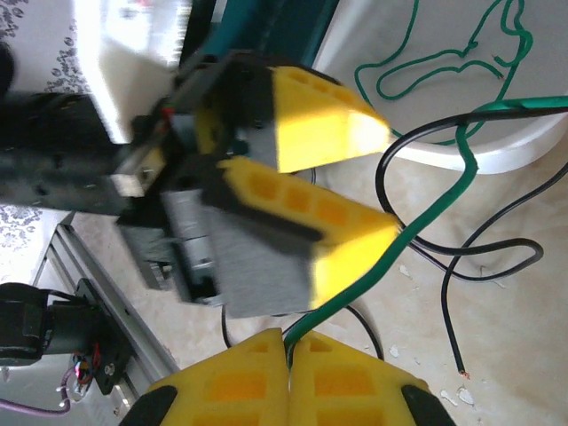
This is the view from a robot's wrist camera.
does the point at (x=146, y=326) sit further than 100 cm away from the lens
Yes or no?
No

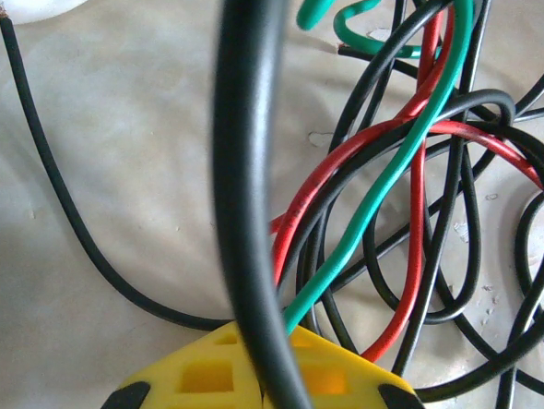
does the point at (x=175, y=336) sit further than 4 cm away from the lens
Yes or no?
Yes

